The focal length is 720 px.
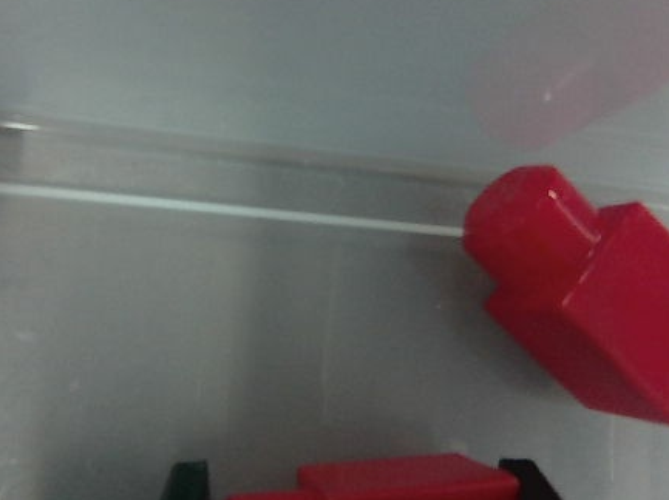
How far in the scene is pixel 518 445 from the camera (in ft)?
0.588

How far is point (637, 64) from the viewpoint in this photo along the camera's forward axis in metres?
0.204

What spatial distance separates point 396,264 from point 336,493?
0.201 feet

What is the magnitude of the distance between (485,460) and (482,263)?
0.162 ft

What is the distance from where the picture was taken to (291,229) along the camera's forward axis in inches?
6.53

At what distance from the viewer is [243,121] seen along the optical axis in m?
0.166

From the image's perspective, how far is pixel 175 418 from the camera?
0.505 ft

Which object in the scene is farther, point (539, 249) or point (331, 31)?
point (331, 31)

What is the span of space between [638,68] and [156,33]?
133 mm

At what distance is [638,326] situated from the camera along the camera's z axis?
0.151m

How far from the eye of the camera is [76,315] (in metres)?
0.149

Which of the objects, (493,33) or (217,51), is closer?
(217,51)

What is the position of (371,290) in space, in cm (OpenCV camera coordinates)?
(0.9, 1.0, 17.1)

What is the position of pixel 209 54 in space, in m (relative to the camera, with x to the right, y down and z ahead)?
(-0.029, -0.046, 0.166)

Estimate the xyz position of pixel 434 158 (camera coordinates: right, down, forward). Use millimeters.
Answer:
(25, -23, 181)

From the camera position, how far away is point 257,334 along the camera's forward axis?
0.529ft

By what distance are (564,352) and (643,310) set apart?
0.019 meters

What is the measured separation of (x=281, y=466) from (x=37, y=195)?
80mm

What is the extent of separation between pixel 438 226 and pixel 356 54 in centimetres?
4.7

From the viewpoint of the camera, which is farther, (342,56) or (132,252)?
(342,56)

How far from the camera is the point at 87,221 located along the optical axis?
0.152 m
